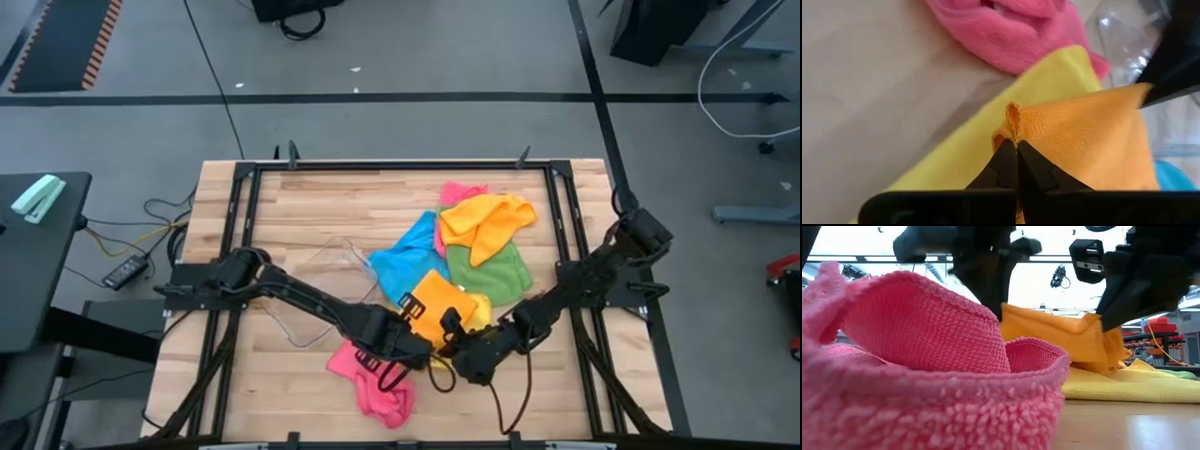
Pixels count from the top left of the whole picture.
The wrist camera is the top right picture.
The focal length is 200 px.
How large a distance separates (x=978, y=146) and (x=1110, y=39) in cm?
29.6

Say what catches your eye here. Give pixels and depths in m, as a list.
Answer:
- orange towel (1012,121): 0.111 m
- yellow towel (964,149): 0.152 m

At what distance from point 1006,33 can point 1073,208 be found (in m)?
0.165

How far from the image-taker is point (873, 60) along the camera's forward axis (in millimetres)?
148

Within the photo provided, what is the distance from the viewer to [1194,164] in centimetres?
34.9

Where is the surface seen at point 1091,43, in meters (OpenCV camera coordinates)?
(0.135, -0.104, 0.294)

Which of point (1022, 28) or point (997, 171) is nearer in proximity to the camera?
point (997, 171)

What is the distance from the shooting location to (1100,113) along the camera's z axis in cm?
12.9

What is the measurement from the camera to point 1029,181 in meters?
0.075

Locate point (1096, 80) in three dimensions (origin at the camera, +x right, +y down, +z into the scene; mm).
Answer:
(103, -35, 212)

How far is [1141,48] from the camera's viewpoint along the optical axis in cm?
37.1

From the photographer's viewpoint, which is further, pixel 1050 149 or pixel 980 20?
pixel 980 20

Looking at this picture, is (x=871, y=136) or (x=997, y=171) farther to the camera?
(x=871, y=136)

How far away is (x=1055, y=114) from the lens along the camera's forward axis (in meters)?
0.117

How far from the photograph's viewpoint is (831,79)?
5.23 inches

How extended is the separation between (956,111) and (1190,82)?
0.158 m

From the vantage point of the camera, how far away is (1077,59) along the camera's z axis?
8.44 inches
